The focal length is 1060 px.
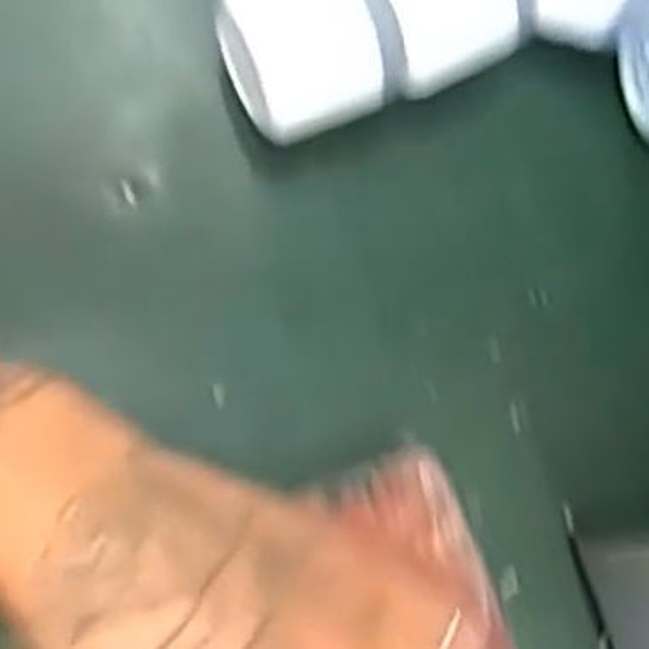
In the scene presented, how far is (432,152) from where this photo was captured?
43.9cm

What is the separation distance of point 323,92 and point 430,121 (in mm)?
59

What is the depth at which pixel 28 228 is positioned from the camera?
0.415 metres

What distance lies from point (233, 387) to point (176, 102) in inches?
4.75

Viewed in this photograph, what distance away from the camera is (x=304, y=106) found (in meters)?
0.396

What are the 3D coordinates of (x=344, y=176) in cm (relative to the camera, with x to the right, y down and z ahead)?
(0.7, -6.1, 43.9)

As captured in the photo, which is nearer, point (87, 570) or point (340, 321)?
point (87, 570)

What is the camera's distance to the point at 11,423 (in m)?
0.290

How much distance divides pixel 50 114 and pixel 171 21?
6.1cm

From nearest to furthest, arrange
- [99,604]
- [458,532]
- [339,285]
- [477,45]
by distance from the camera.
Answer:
1. [99,604]
2. [458,532]
3. [477,45]
4. [339,285]

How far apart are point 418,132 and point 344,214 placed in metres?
0.045

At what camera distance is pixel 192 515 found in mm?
289

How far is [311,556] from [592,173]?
0.224m

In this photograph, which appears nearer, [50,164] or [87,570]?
[87,570]

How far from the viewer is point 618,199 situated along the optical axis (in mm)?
443

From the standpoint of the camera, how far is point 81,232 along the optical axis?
0.420 metres

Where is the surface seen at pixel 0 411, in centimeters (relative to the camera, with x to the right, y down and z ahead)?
(-9.1, 2.4, 29.1)

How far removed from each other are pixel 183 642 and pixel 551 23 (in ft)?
0.901

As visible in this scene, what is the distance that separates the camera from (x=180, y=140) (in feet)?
1.389

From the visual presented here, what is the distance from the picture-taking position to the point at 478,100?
43.2 cm

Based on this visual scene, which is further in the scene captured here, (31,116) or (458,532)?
(31,116)

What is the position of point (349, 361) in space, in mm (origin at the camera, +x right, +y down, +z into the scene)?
(10, 15, 453)

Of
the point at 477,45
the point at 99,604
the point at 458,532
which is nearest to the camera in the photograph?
the point at 99,604
